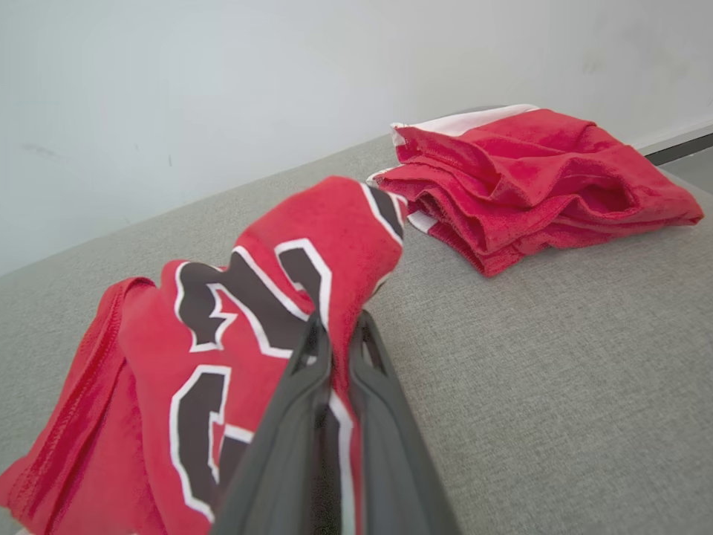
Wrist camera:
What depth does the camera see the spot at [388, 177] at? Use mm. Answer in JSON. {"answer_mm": 274}
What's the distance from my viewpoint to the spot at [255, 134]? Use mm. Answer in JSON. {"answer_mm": 575}
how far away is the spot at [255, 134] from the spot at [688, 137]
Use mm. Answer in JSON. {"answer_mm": 952}
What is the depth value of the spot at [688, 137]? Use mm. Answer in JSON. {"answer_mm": 826}
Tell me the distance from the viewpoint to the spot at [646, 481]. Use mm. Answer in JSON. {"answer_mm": 142}
